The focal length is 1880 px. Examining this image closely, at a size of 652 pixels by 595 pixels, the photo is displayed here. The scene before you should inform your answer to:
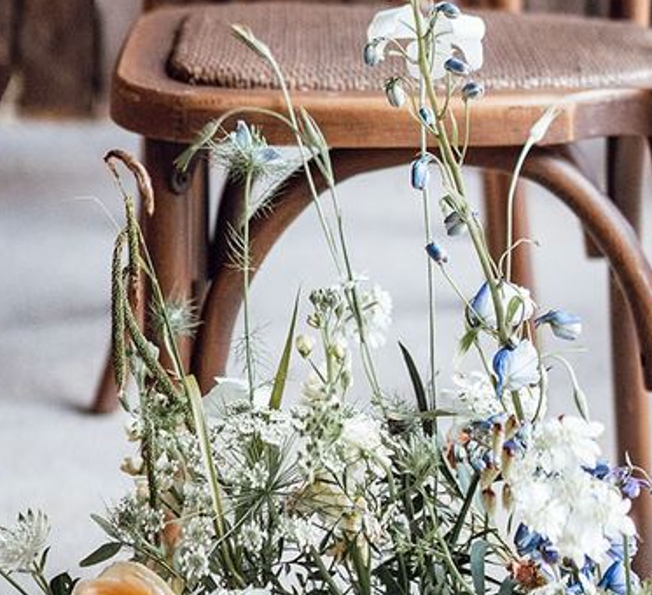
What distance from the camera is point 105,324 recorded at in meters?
2.33

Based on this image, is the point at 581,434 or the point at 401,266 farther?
the point at 401,266

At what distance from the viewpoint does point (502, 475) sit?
38.3 inches

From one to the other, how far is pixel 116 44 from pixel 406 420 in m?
2.38

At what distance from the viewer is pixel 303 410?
1024 millimetres

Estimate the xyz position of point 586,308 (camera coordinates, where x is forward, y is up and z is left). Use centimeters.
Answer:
(236, -1, -33)

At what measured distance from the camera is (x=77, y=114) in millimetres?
3382

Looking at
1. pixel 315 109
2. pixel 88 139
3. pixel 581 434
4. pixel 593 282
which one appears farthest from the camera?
pixel 88 139

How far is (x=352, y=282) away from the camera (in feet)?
3.30

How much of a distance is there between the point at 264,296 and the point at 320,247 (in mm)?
279

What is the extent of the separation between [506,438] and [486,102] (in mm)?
348

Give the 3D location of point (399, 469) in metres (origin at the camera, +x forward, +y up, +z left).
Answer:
(1.06, -0.10, -0.04)

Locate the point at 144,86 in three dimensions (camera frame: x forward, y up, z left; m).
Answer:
(1.26, 0.14, 0.12)

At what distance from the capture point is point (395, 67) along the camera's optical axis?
132cm

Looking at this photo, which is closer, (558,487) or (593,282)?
(558,487)

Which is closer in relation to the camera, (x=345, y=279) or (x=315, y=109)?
(x=345, y=279)

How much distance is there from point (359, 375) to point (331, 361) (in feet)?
3.69

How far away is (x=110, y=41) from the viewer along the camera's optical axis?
3.36 meters

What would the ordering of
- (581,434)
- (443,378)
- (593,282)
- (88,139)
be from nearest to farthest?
(581,434) < (443,378) < (593,282) < (88,139)

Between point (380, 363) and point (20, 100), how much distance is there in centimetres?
143

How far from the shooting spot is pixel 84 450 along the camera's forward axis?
195 cm

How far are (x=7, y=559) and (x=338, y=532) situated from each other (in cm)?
18

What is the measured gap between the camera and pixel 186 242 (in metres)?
1.24
